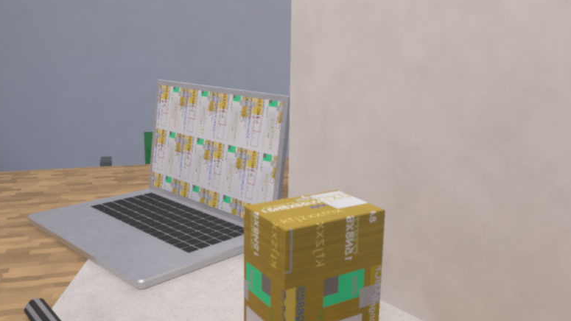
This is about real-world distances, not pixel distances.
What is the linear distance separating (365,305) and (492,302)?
0.472ft

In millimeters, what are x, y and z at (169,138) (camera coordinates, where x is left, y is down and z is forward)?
(198, -37, 934)

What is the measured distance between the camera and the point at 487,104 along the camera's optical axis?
473 millimetres

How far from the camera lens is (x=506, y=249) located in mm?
478

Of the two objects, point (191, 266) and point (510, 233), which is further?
point (191, 266)

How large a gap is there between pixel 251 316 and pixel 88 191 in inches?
26.06

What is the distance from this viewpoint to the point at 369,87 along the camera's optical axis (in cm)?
57.7

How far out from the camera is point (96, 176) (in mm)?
1109

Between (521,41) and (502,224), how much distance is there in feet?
0.524

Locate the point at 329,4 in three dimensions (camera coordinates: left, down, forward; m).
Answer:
(-0.050, -0.176, 0.605)

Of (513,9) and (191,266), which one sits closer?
(513,9)

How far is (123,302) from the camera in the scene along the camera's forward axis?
594 mm

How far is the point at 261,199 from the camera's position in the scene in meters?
0.779

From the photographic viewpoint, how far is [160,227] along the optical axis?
78.7cm

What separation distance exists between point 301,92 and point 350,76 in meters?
0.085

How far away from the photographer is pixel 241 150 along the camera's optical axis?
0.808 m

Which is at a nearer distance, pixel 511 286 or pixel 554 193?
pixel 554 193
